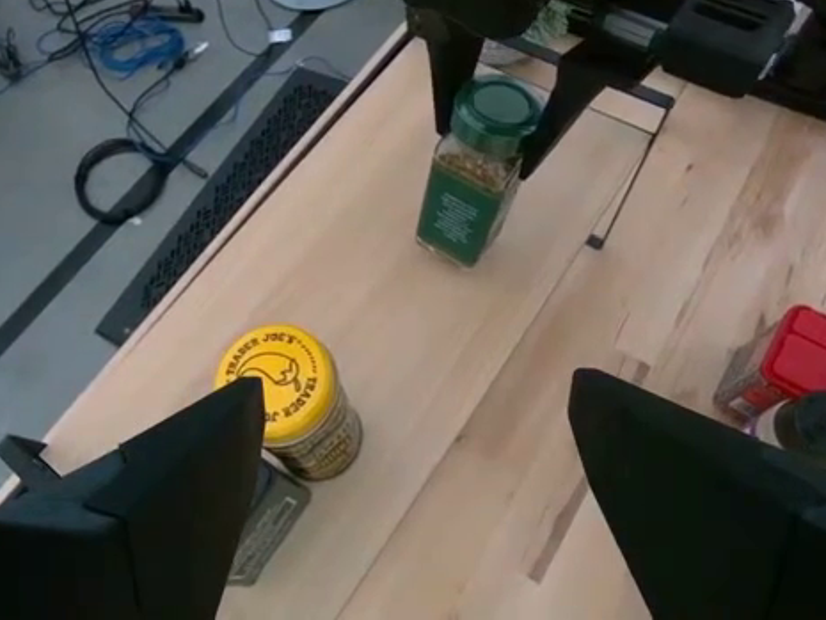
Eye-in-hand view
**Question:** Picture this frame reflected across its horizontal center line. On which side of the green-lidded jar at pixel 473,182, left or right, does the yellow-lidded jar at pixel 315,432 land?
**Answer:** left

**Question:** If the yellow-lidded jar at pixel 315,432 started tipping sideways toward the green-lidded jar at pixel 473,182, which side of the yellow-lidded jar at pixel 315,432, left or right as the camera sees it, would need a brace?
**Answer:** right

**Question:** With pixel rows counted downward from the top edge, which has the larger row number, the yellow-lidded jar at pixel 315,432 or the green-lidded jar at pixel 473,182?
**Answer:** the yellow-lidded jar

